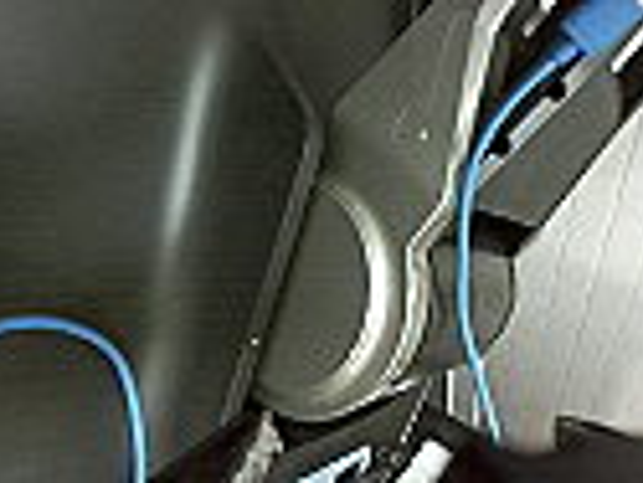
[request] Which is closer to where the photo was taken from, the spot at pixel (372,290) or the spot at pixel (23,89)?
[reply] The spot at pixel (23,89).
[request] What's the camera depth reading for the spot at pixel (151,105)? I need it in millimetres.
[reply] 189 mm.
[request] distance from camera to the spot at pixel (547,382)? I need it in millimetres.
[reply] 1328 mm.
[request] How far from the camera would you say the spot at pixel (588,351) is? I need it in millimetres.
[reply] 1162 mm.
